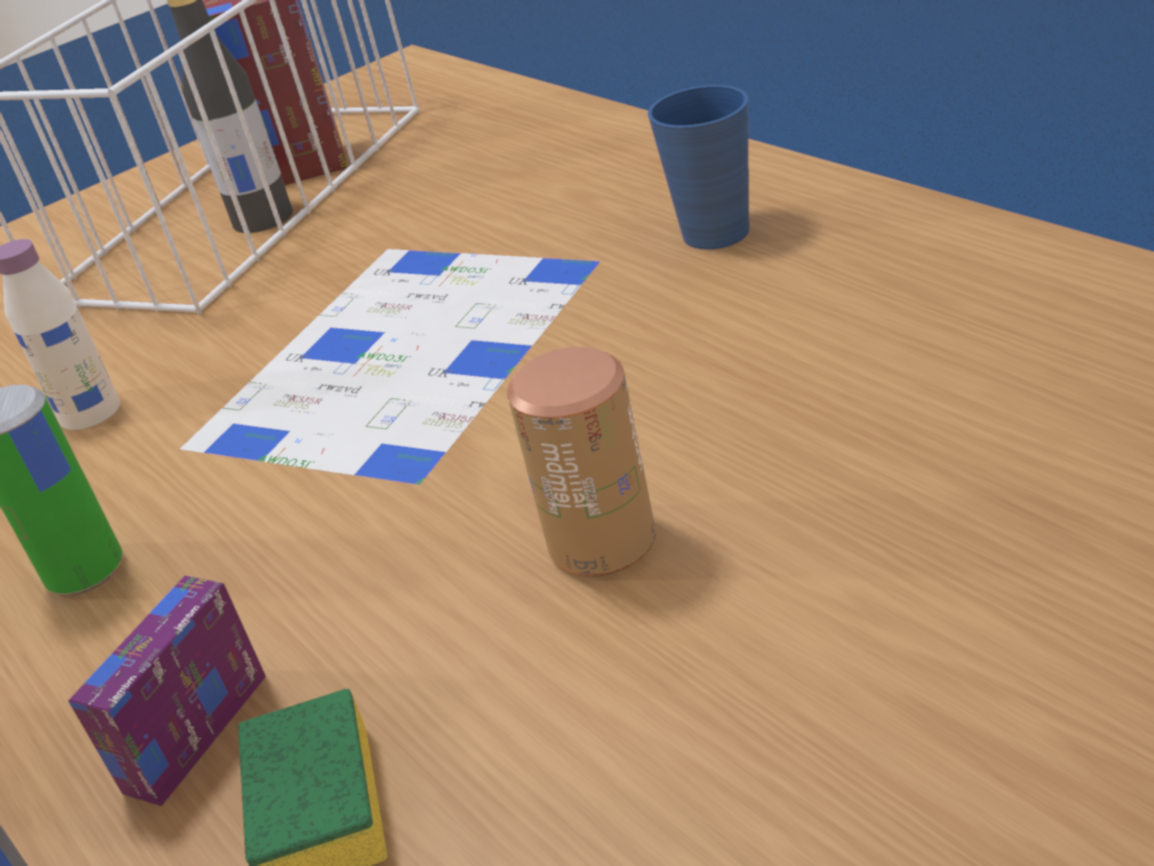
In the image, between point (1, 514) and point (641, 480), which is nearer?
point (641, 480)

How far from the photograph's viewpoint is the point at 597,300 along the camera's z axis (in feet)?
3.446

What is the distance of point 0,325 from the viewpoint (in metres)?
1.218

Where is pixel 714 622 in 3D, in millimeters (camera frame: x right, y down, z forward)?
(75, 104, 739)

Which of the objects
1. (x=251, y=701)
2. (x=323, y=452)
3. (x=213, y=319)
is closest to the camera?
(x=251, y=701)

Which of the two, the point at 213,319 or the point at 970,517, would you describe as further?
the point at 213,319

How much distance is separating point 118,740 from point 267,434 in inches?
13.41

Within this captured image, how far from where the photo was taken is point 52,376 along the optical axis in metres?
1.012

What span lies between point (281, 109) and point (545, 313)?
438 millimetres

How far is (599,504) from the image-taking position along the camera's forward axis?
2.472ft

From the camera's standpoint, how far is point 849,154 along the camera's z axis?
10.325 feet

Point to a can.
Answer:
(583,459)

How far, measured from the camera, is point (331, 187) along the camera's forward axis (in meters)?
1.317

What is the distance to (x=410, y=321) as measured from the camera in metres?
1.079

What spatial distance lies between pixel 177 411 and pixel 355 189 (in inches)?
14.61

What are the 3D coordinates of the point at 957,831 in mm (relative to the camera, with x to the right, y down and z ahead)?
(170, 178, 603)

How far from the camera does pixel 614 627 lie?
750mm

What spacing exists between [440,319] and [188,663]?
430 millimetres

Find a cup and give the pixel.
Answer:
[706,162]
